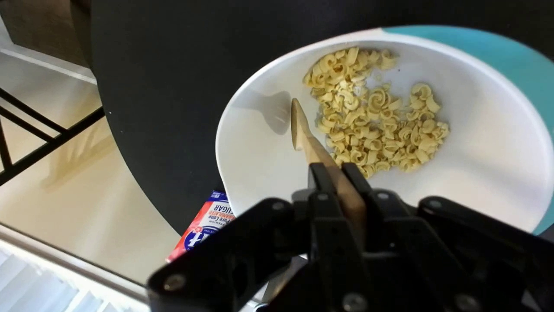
please estimate depth for the surface at (x=27, y=285)
Use millimetres. Roughly is fine. ~1062 mm
How do the surface at (x=43, y=13) and the surface at (x=69, y=203) compare, which is closer to the camera? the surface at (x=69, y=203)
Depth of the surface at (x=185, y=284) from the viewer? Use millimetres. Roughly is fine. ~84 mm
What is the depth value of the surface at (x=77, y=46)? Use millimetres. Roughly is fine. ~1588 mm
Can you tell how far the surface at (x=117, y=281) is from the camera? Use millimetres. Roughly is fine. ~1014 mm
Measure how far the surface at (x=117, y=281) and the surface at (x=184, y=163) are from each other. Use millimetres. Roughly is fine. ~635 mm
